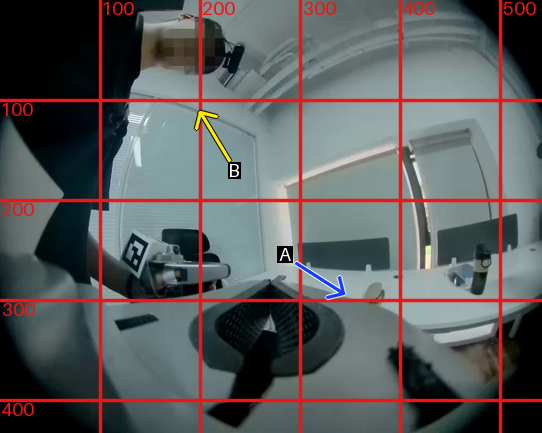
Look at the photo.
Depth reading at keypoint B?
97.1 centimeters

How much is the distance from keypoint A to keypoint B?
189.2 centimeters

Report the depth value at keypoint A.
61.0 centimeters

